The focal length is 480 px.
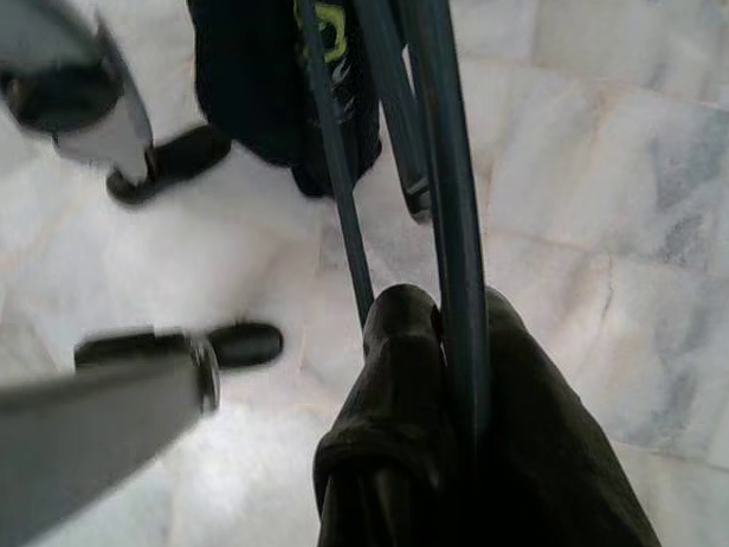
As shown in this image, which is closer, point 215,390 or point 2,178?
point 215,390

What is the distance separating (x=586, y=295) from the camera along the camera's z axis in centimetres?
71.2

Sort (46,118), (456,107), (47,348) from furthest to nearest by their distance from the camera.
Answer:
(47,348) → (46,118) → (456,107)

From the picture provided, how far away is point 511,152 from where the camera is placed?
722 mm

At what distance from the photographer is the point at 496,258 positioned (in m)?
0.71

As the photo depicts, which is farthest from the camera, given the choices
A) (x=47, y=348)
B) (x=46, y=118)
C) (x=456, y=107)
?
(x=47, y=348)

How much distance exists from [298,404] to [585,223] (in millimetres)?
508

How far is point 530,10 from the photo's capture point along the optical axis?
74.0cm

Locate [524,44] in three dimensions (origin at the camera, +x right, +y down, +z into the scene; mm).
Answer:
(253, -361, 735)

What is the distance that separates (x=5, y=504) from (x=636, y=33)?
3.068ft

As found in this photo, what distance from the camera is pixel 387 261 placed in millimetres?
707

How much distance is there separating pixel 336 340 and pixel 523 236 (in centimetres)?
32.2

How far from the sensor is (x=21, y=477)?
18.6 centimetres

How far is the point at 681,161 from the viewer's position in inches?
28.77

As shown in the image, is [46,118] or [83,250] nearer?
[46,118]

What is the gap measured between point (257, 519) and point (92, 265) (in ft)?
1.41

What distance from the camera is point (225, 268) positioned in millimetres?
679

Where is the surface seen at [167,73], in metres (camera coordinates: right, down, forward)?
(-0.295, -0.298, 0.696)

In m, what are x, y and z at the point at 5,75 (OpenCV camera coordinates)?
(-0.252, -0.139, 0.326)

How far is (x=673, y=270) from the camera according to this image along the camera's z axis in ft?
2.36

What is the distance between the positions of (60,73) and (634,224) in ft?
2.45

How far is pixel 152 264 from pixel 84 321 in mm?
124
